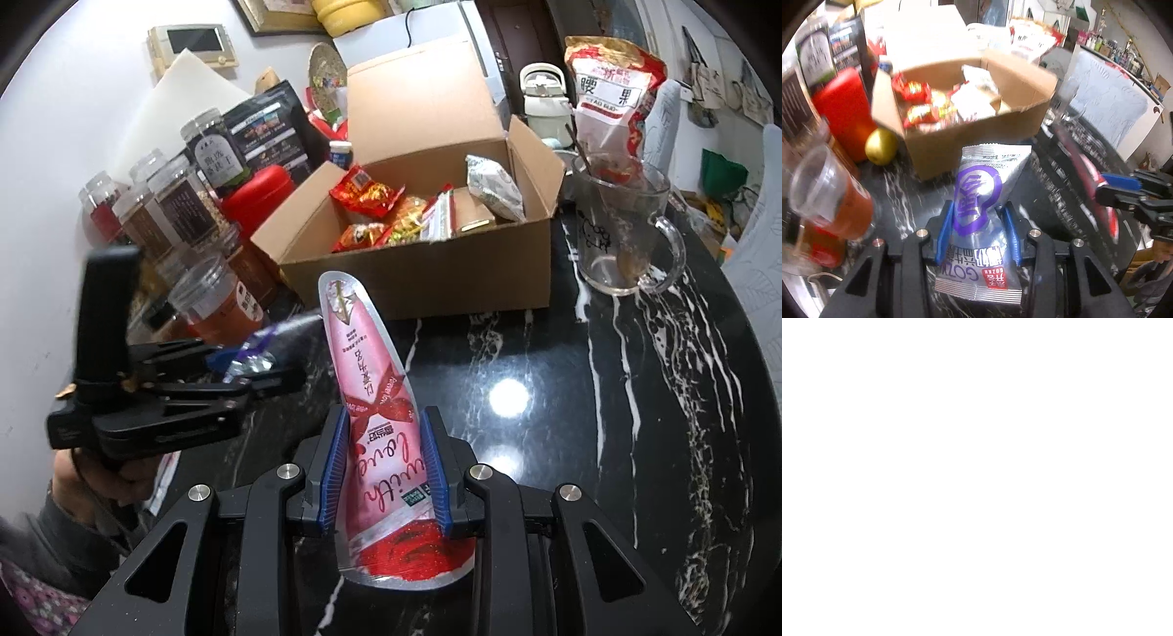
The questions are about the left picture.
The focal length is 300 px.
**How much further away from here is the black marble table at (585, 392) than the long pink packet at (362, 353) in m?**
Roughly 0.041 metres.

**Depth estimate for the spot at pixel (511, 186), please. Use m.**
Roughly 0.299 metres.

**What depth does the camera see the box at (440, 279) at in m?**
Roughly 0.231 metres.

**Measure the box at (440, 279) to the spot at pixel (227, 247), straight line. Use m.**
Roughly 0.261 metres.

**please estimate depth for the spot at pixel (348, 535)
Use m.**
Roughly 0.099 metres.

**From the camera, how far is the spot at pixel (227, 247) in m?**
Roughly 0.324 metres.

